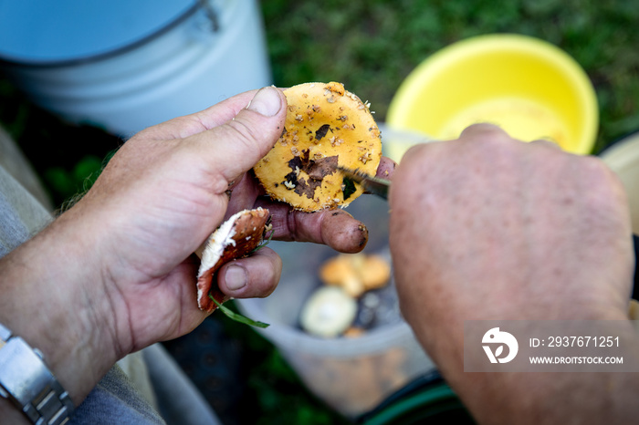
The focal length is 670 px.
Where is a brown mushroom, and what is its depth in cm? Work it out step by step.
Location: (227, 251)
Edges: (197, 304), (257, 208)
Size in the image = √((257 - 197)² + (304 - 208)²) = 113 px
Physical size ≈ 6.5 cm
Depth = focal length · physical size / size in the image = 670 · 6.5 / 113 = 38.5 cm
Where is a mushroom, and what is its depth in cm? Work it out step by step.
Location: (320, 148)
Edges: (290, 204), (350, 93)
Size in the image = √((350 - 290)² + (204 - 93)²) = 126 px
Physical size ≈ 8.2 cm
Depth = focal length · physical size / size in the image = 670 · 8.2 / 126 = 43.6 cm
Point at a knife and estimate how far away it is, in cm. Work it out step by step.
Location: (367, 181)
Edges: (337, 166), (387, 191)
Size in the image = √((387 - 337)² + (191 - 166)²) = 56 px
Physical size ≈ 3.3 cm
Depth = focal length · physical size / size in the image = 670 · 3.3 / 56 = 39.5 cm
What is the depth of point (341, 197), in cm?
43.4
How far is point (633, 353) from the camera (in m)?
0.288
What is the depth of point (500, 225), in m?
0.309
